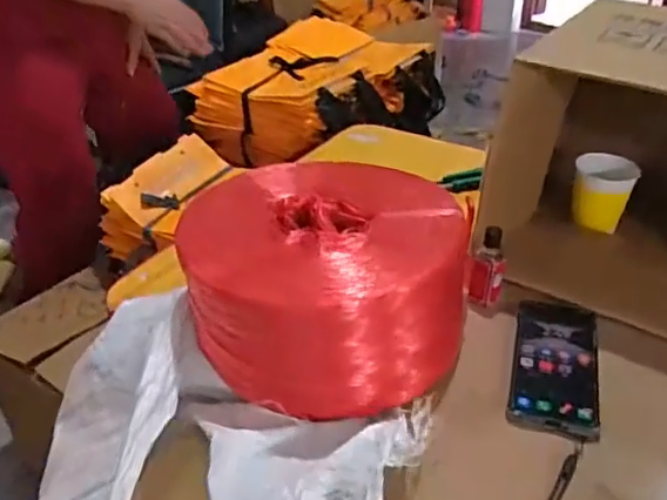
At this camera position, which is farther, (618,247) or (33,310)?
(33,310)

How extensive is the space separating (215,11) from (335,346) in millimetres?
2125

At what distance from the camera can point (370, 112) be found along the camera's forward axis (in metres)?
1.32

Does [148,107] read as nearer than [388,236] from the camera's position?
No

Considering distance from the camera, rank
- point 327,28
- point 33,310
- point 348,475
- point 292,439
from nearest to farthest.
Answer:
point 348,475 < point 292,439 < point 33,310 < point 327,28

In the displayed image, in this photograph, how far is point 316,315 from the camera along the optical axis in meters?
0.56

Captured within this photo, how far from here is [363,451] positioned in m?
0.50

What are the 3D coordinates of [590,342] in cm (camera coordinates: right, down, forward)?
(24.8, 8.9, 63.9)

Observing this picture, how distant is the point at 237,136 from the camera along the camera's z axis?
1380 mm

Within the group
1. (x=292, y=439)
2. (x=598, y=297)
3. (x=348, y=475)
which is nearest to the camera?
(x=348, y=475)

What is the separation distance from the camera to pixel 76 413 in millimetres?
677

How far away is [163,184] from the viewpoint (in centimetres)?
122.1

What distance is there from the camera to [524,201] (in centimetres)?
76.2

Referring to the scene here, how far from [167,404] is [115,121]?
3.790 ft

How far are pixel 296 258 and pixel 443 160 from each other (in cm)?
61.6

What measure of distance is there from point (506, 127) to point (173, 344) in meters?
0.39

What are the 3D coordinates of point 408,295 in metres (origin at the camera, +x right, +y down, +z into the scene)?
(0.063, 0.038, 0.556)

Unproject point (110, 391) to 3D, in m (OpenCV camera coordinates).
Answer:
(-0.227, 0.145, 0.677)

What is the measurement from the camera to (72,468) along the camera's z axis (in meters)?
0.65

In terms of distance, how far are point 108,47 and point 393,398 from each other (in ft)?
4.01

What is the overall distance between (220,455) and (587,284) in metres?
0.52

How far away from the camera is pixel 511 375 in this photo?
0.60 meters

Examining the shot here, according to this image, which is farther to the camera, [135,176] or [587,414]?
[135,176]
